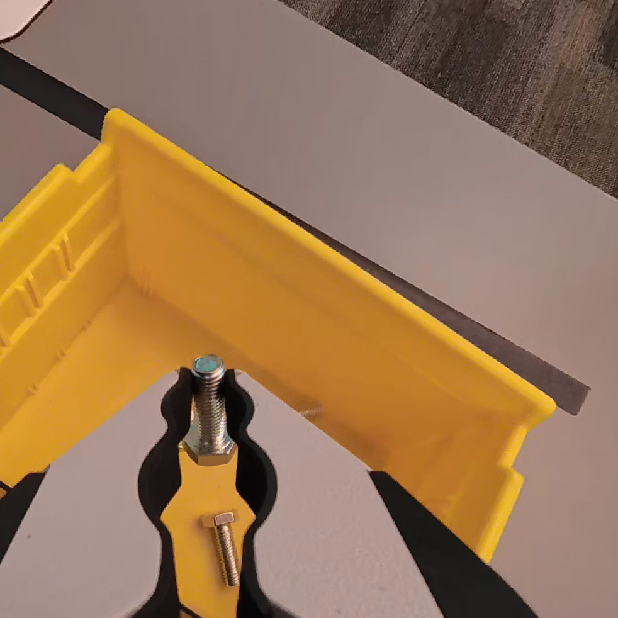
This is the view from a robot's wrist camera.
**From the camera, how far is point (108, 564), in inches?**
2.6in

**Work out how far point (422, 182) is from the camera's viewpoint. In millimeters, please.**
396mm

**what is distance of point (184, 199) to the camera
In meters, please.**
0.224m

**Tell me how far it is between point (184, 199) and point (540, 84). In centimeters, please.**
171.6cm

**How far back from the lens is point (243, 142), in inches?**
14.3in

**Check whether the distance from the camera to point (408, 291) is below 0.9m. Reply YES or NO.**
YES

